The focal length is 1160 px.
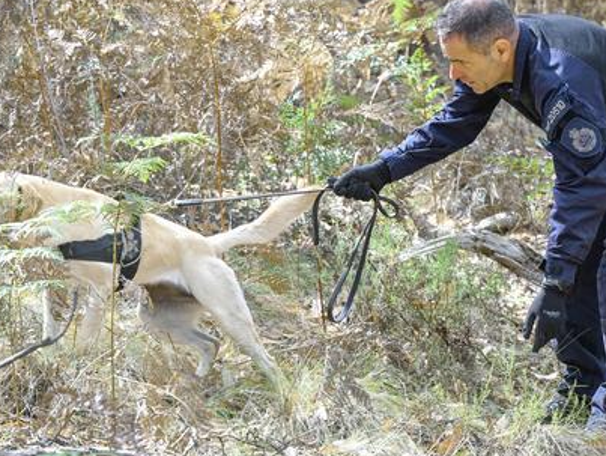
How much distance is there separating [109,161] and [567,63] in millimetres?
2637

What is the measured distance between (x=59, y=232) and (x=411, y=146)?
173cm

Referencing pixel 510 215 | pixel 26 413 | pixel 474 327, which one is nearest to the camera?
pixel 26 413

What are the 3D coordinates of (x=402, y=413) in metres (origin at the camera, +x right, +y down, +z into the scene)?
(0.46, 0.85, 5.35)

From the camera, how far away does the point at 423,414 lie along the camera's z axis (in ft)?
17.6

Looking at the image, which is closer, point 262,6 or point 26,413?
point 26,413

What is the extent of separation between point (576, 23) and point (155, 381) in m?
2.49

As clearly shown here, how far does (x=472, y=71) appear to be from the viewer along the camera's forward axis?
16.6ft

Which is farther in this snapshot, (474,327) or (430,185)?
(430,185)

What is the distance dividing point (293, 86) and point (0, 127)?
1811mm

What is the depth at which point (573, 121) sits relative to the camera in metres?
4.75

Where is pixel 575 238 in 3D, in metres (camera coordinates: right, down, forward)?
(1.13, 0.04, 4.86)

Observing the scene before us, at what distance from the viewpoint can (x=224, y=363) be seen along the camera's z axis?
6.06 metres

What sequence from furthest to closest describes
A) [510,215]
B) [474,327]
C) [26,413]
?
[510,215], [474,327], [26,413]

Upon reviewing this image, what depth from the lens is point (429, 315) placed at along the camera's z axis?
5.97 m

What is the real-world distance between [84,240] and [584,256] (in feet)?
8.08

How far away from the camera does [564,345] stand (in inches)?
222

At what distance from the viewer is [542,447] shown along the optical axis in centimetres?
502

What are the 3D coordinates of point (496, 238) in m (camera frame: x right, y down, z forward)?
(1.12, 0.06, 6.71)

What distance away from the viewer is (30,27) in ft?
23.1

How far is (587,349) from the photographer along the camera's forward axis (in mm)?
5697

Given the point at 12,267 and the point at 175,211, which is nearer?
the point at 12,267

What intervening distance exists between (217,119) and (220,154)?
0.21 metres
